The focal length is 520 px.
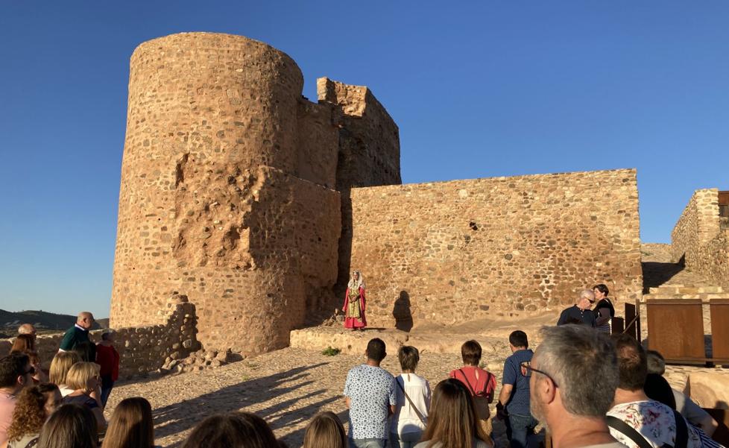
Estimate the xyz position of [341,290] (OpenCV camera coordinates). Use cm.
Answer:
(-70, 197, 1551)

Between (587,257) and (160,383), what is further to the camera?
(587,257)

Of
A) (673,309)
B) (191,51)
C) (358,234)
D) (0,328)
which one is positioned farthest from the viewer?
(0,328)

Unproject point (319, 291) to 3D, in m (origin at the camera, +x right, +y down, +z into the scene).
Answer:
(-1.24, 1.85, 14.41)

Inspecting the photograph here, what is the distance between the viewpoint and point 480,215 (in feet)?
47.0

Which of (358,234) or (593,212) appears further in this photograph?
(358,234)

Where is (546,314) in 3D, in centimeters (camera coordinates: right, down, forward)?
(463, 230, 1332)

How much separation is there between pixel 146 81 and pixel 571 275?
11.7m

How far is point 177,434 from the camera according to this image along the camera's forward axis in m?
6.81

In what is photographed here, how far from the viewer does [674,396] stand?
11.6 ft

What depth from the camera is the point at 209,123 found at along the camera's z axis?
1246 cm

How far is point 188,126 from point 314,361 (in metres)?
6.23

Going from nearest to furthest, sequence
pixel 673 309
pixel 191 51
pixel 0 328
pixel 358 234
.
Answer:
pixel 673 309 < pixel 191 51 < pixel 358 234 < pixel 0 328

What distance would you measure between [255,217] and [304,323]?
3123 mm

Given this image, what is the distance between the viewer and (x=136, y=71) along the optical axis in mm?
13086

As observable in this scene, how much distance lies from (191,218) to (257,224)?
1487 mm

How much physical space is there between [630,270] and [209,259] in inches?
398

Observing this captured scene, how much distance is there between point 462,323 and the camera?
45.9ft

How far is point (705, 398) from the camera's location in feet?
19.9

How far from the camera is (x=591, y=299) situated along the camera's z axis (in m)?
6.90

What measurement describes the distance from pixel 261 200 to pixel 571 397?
437 inches

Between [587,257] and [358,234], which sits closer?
[587,257]

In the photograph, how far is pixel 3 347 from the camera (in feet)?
26.5
